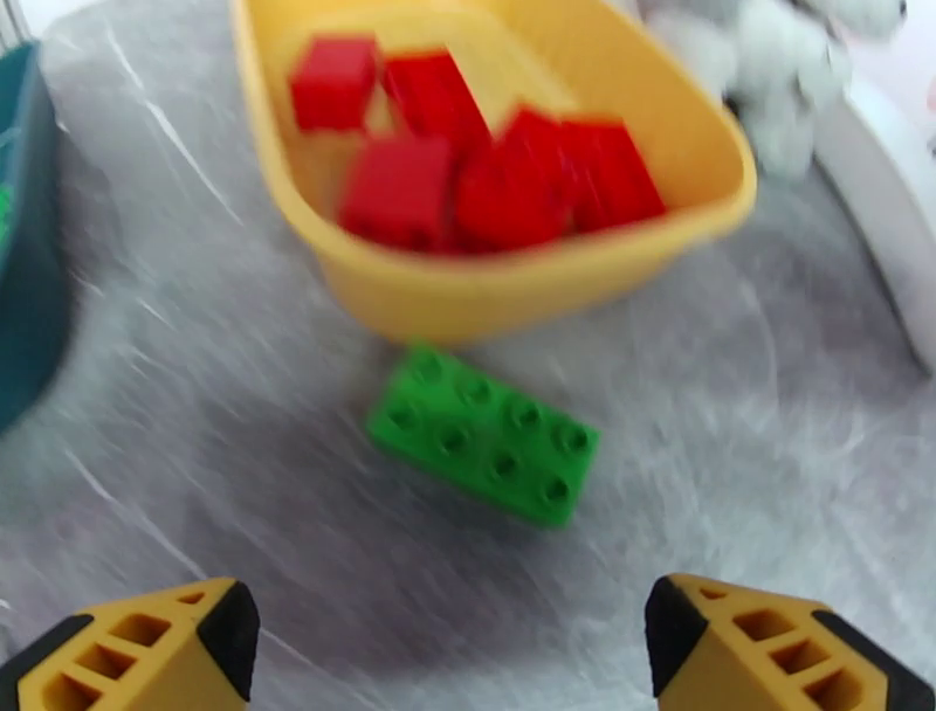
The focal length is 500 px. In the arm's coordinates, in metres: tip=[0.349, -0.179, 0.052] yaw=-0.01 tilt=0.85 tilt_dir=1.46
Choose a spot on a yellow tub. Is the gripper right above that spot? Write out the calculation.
Yellow tub: pixel (563, 55)
Where the gripper would land: (441, 586)
Error right in the picture ~ 0.057 m
Error up in the picture ~ 0.236 m
Picture right, in the arm's axes = (cos(yaw), sin(yaw)) = (cos(-0.01), sin(-0.01)) = (1.000, -0.010)
Picture up, in the arm's axes = (-sin(yaw), cos(yaw)) = (0.010, 1.000)
Move = error right * picture right + error up * picture up = 0.057 * (1.000, -0.010) + 0.236 * (0.010, 1.000) = (0.059, 0.235) m
Target = tip + move = (0.349, -0.179) + (0.059, 0.235) = (0.408, 0.056) m
Length of the move = sqrt(0.059**2 + 0.235**2) = 0.242 m
Lined up (within 0.02 m)? 0.242 >= 0.02, so no
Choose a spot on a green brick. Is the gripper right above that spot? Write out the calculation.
Green brick: pixel (446, 418)
Where the gripper would land: (441, 586)
Error right in the picture ~ 0.000 m
Error up in the picture ~ 0.049 m
Picture right, in the arm's axes = (cos(yaw), sin(yaw)) = (cos(-0.01), sin(-0.01)) = (1.000, -0.010)
Picture up, in the arm's axes = (-sin(yaw), cos(yaw)) = (0.010, 1.000)
Move = error right * picture right + error up * picture up = 0.000 * (1.000, -0.010) + 0.049 * (0.010, 1.000) = (0.000, 0.049) m
Target = tip + move = (0.349, -0.179) + (0.000, 0.049) = (0.349, -0.130) m
Length of the move = sqrt(0.000**2 + 0.049**2) = 0.049 m
Lined up (within 0.02 m)? 0.049 >= 0.02, so no
